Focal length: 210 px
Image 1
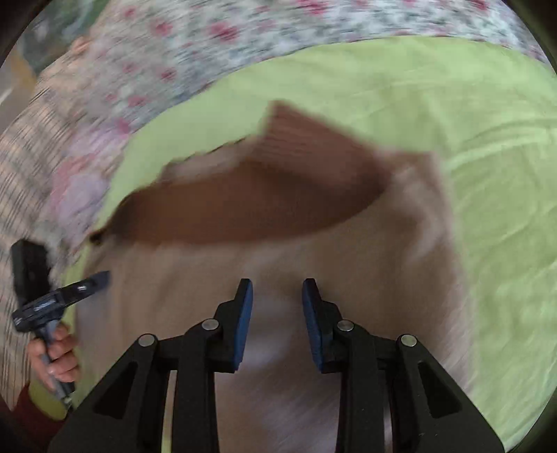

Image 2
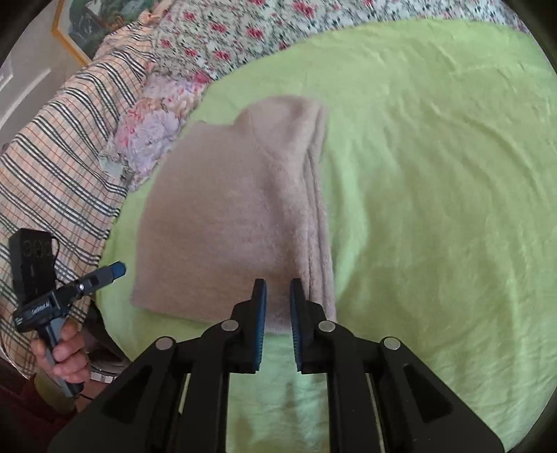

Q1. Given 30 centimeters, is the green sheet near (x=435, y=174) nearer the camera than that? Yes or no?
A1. yes

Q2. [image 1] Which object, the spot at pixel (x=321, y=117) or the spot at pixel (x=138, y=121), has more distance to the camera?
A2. the spot at pixel (x=138, y=121)

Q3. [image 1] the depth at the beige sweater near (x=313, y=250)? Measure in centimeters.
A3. roughly 13.9 centimeters

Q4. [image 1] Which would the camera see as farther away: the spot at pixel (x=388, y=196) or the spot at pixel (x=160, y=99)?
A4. the spot at pixel (x=160, y=99)

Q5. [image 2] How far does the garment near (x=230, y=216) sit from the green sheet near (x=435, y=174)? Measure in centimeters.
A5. roughly 17.1 centimeters

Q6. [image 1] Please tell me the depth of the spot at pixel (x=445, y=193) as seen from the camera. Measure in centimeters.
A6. roughly 10.9 centimeters

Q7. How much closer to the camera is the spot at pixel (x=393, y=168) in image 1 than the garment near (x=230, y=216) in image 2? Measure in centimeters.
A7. 2.8 centimeters

